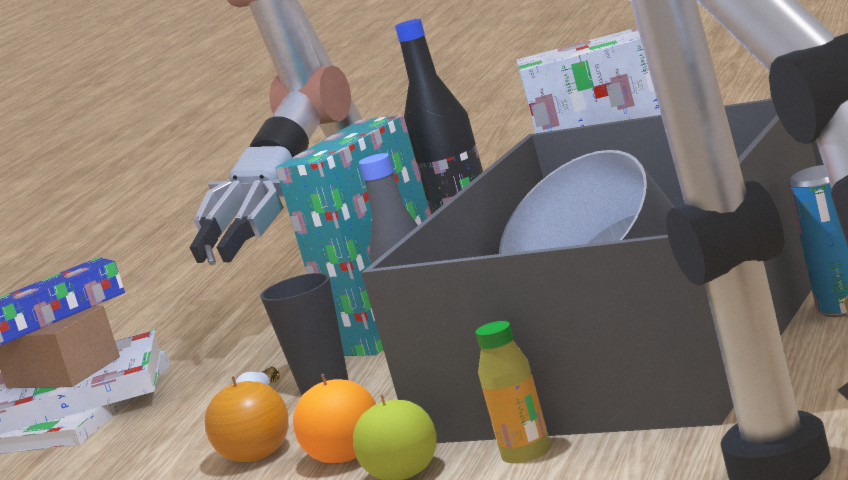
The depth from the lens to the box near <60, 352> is 205 cm.
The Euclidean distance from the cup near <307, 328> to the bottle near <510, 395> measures 35 cm.
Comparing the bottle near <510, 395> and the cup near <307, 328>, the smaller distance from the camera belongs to the bottle.
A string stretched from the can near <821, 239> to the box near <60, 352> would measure 81 cm.
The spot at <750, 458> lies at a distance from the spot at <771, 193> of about 40 cm.
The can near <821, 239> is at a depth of 177 cm.
